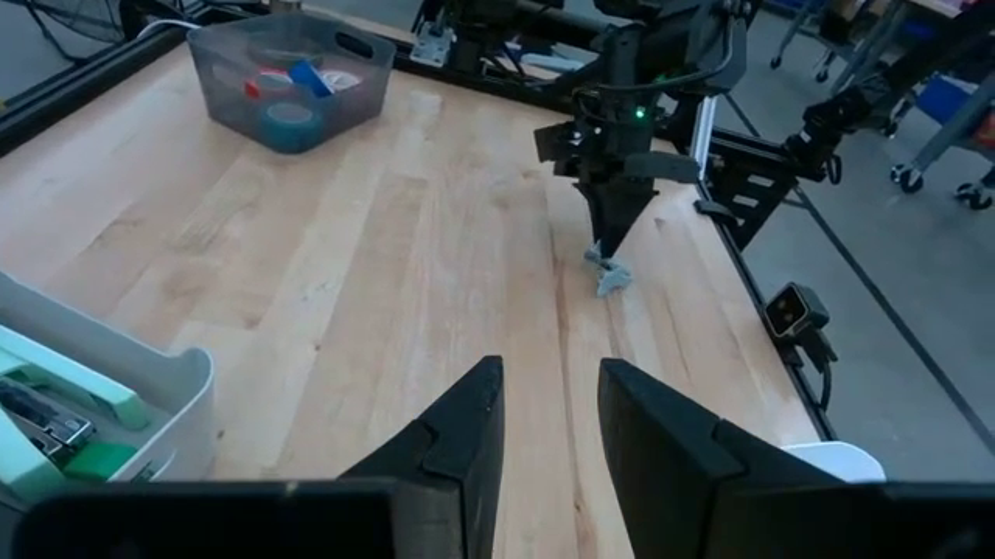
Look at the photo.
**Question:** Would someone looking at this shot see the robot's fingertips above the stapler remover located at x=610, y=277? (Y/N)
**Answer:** N

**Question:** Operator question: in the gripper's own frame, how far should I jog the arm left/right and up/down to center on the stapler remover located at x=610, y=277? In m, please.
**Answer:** right by 0.094 metres, down by 0.105 metres

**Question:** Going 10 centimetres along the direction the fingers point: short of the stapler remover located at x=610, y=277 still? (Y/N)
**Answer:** Y

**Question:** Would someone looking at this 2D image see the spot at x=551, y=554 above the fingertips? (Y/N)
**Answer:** N

